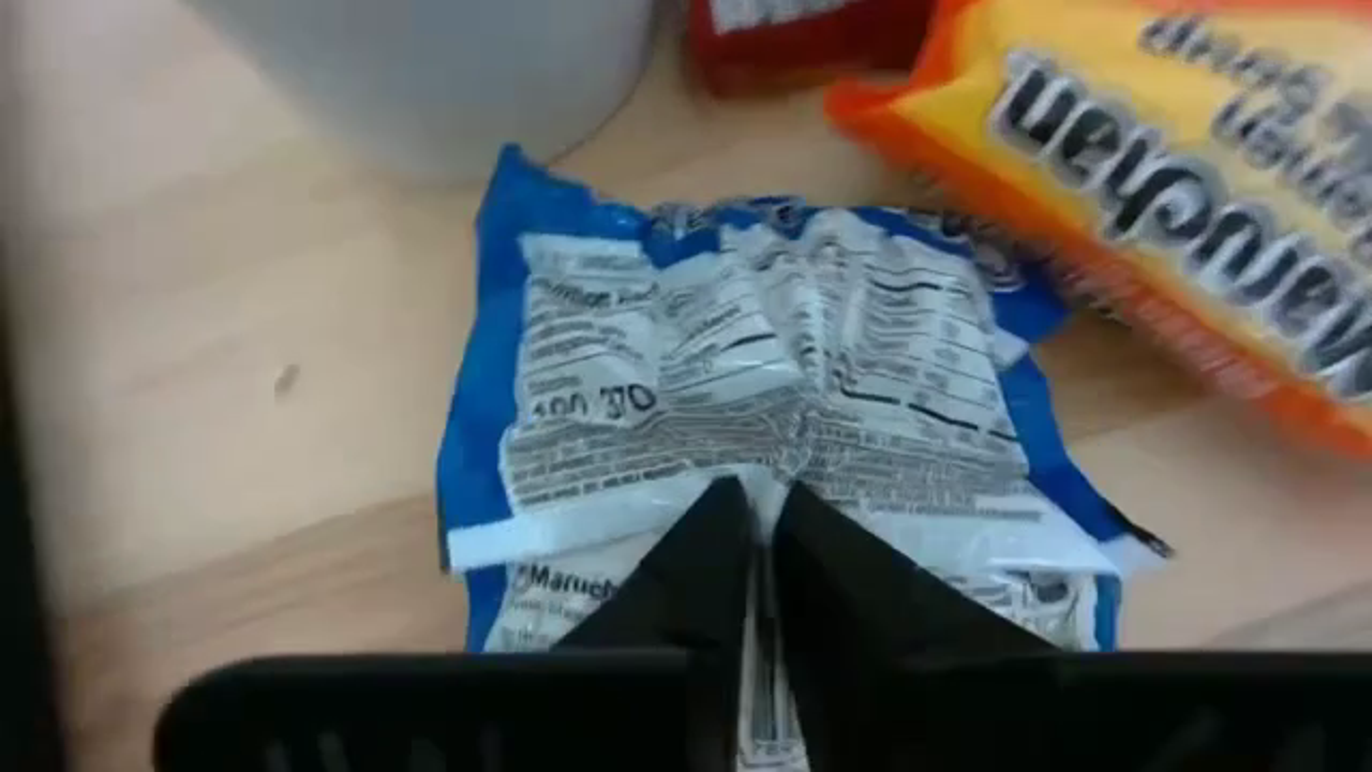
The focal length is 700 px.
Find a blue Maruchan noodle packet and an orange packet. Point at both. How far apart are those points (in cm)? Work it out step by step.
Blue Maruchan noodle packet: at (732, 344), depth ≈ 11.4 cm
Orange packet: at (1160, 172), depth ≈ 11.2 cm
Gap in the image plane ≈ 7.5 cm
Depth gap = 11.4 − 11.2 = 0.2 cm
Straight-line distance = √(gap in the image plane² + depth gap²) = √(7.5² + 0.2²) = 7.5 cm
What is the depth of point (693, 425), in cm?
11.0
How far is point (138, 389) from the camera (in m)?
0.153
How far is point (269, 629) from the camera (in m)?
0.145
